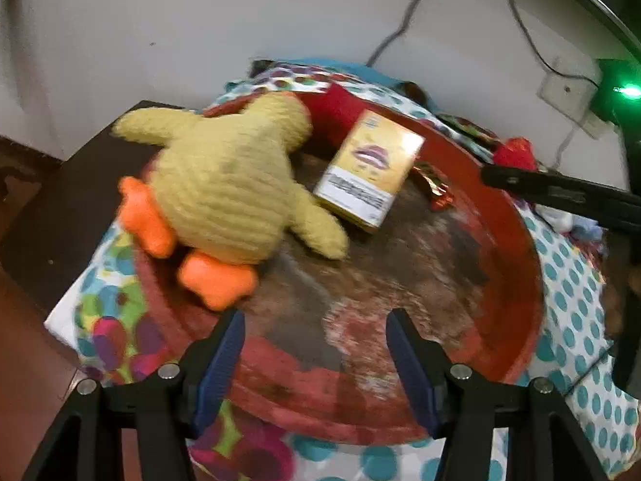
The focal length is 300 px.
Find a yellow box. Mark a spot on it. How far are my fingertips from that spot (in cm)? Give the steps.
Where the fingertips would meet: pixel (314, 309), depth ≈ 13.1 cm
Yellow box: pixel (368, 170), depth ≈ 21.3 cm
Forward = object depth - fingertip depth = 21.3 - 13.1 = 8.2 cm
Right of the fingertips ≈ 4.0 cm
Down from the fingertips ≈ -8.0 cm
Distance = sqrt(forward^2 + right^2 + down^2) = sqrt(8.2^2 + 4.0^2 + (-8.0)^2) = 12.1 cm
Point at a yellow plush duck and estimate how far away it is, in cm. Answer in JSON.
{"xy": [223, 175], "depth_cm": 13.7}
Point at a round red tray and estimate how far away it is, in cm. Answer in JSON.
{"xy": [526, 281], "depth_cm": 20.1}
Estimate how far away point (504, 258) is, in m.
0.24
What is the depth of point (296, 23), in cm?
40.0
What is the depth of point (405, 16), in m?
0.35
